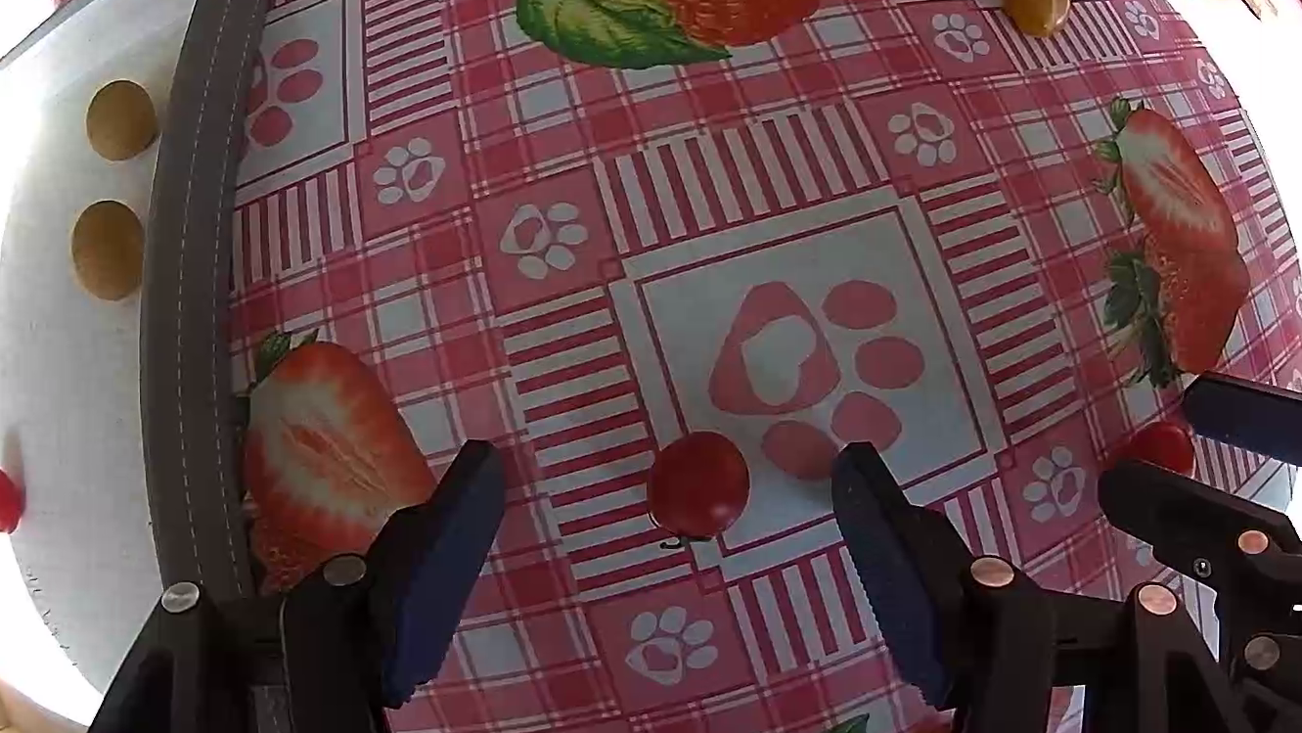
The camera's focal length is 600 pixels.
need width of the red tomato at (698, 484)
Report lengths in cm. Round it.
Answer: Approx. 2 centimetres
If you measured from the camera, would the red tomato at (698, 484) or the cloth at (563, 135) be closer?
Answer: The red tomato
